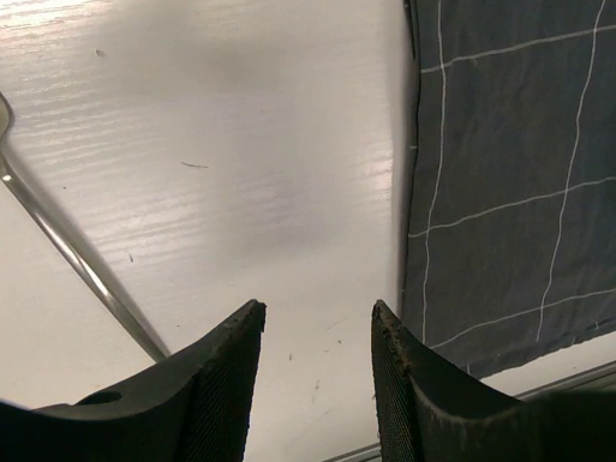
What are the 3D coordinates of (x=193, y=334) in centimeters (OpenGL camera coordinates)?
(-6.3, -5.7, -26.1)

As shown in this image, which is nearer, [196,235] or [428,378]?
[428,378]

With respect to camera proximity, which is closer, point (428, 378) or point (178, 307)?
point (428, 378)

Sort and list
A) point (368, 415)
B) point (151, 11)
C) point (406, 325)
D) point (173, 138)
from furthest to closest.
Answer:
point (368, 415)
point (406, 325)
point (173, 138)
point (151, 11)

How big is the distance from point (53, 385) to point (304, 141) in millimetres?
185

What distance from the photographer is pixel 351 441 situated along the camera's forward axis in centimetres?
34.4

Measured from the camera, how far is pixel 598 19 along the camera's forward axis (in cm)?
23.3

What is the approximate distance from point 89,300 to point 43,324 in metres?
0.03

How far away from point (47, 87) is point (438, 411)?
190 millimetres

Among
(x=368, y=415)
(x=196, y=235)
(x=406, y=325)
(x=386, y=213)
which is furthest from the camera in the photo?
(x=368, y=415)

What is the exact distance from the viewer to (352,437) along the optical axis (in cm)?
34.2

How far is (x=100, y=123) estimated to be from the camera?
0.655 feet

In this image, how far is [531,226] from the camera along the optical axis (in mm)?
283

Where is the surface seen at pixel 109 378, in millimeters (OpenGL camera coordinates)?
(-109, -81, -260)

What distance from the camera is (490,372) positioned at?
343 mm

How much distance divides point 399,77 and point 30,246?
18.5cm

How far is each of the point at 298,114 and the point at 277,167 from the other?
27 mm

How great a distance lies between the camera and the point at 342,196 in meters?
0.24

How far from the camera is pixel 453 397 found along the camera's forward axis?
0.236 feet

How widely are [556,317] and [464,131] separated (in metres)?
0.18

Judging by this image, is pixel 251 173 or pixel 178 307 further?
pixel 178 307

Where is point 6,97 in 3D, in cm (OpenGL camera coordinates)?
(-11.5, 5.1, -18.7)

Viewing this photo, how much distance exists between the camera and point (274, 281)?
258mm
